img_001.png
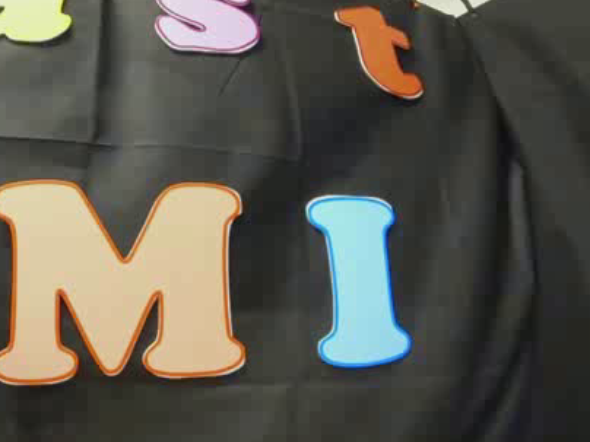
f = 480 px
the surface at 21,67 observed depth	62.2 cm.
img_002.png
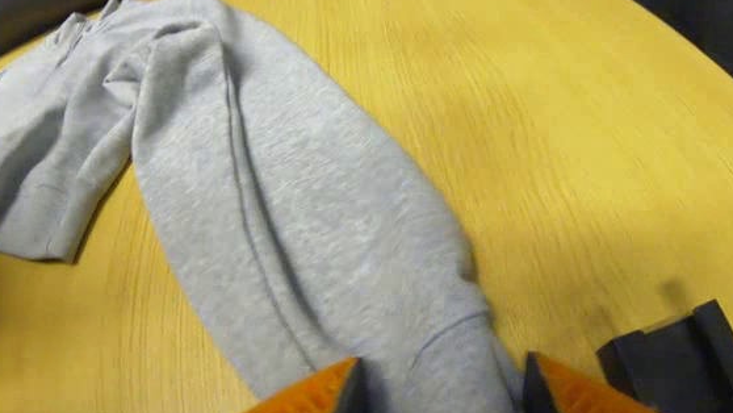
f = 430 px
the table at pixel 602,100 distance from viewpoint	23.3 cm.
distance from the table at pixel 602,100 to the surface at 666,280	14.5 cm.
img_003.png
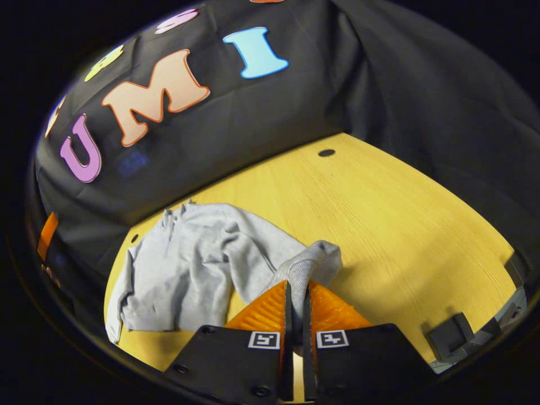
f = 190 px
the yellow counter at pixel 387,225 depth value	24.8 cm.
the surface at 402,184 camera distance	30.1 cm.
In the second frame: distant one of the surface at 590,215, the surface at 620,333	The surface at 590,215.
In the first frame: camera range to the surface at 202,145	72.4 cm.
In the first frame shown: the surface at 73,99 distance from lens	64.5 cm.
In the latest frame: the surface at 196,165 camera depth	62.3 cm.
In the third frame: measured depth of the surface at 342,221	29.7 cm.
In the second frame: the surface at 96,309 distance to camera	19.2 cm.
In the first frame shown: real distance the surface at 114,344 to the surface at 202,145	37.3 cm.
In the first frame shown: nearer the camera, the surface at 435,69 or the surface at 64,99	The surface at 64,99.
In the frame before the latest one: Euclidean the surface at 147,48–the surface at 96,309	21.2 cm.
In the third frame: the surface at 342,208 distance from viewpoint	32.0 cm.
